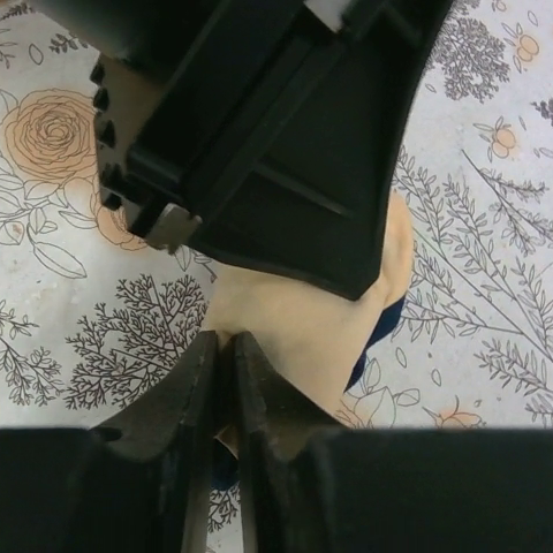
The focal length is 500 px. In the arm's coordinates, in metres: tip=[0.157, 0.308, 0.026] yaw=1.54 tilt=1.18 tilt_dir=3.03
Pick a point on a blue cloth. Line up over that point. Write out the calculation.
Blue cloth: pixel (224, 460)
Where the gripper would land: (213, 355)
Gap right in the picture ≈ 0.003 m
Gap up in the picture ≈ -0.034 m
Picture right, in the arm's axes = (cos(yaw), sin(yaw)) = (cos(1.54), sin(1.54)) = (0.031, 1.000)
Picture up, in the arm's axes = (-sin(yaw), cos(yaw)) = (-1.000, 0.031)
Move = gap right × picture right + gap up × picture up = 0.003 × (0.031, 1.000) + (-0.034) × (-1.000, 0.031) = (0.034, 0.002) m
New position = tip + move = (0.157, 0.308) + (0.034, 0.002) = (0.191, 0.310) m
Distance to move = √(0.034² + 0.002²) = 0.034 m
Lined up already (within 0.02 m)? 0.034 ≥ 0.02, so no
